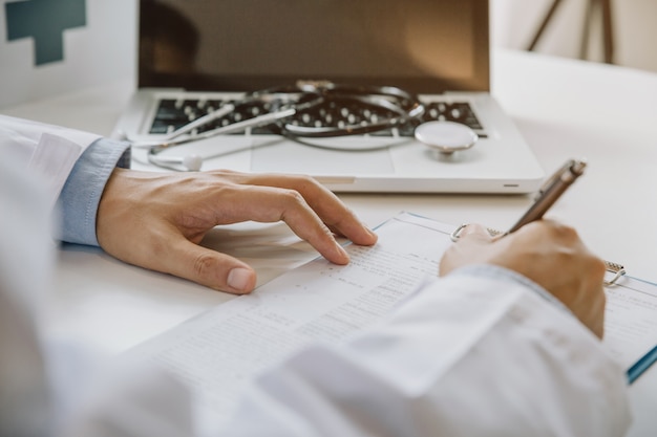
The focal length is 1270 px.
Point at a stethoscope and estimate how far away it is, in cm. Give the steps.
Position in the image: (300, 107)
Edges: (121, 138), (470, 129)
Span in the image = sqrt((470 - 121)^2 + (138 - 129)^2) = 349 px
Physical span ≈ 29.2 cm
Depth = focal length * physical span / span in the image = 1270 * 29.2 / 349 = 106.3 cm
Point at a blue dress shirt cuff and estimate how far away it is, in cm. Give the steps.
Position in the image: (89, 189)
Edges: (66, 241), (110, 139)
Span in the image = sqrt((110 - 66)^2 + (241 - 139)^2) = 111 px
Physical span ≈ 7.6 cm
Depth = focal length * physical span / span in the image = 1270 * 7.6 / 111 = 87.0 cm
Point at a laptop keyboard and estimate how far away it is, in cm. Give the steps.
Position in the image: (308, 118)
Edges: (156, 115), (474, 115)
Span in the image = 474 - 156 = 318 px
Physical span ≈ 27.0 cm
Depth = focal length * physical span / span in the image = 1270 * 27.0 / 318 = 107.8 cm
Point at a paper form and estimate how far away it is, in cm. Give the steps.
Position in the image: (298, 311)
Edges: (166, 368), (452, 230)
Span in the image = sqrt((452 - 166)^2 + (368 - 230)^2) = 318 px
Physical span ≈ 19.4 cm
Depth = focal length * physical span / span in the image = 1270 * 19.4 / 318 = 77.5 cm
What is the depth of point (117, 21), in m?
1.25
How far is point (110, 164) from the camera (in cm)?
89.0
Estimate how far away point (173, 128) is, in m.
1.05
